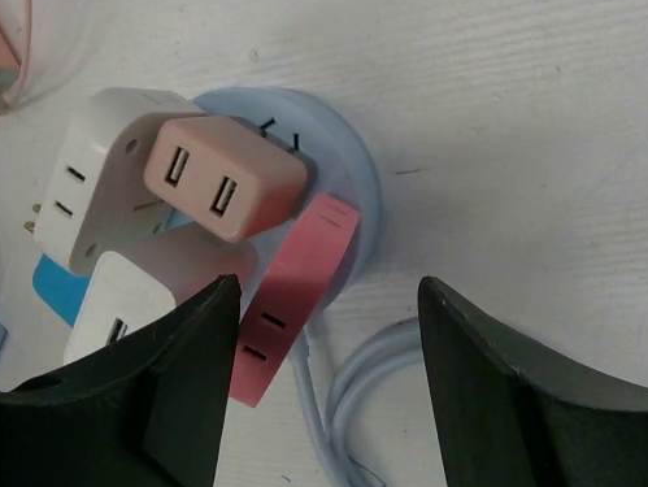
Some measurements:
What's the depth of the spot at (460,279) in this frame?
Somewhere near 20.8 centimeters.
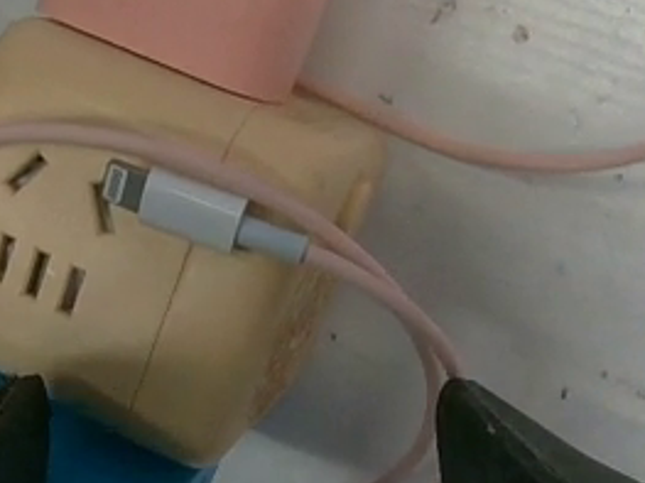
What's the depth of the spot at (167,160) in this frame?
Somewhere near 13.5 centimeters.
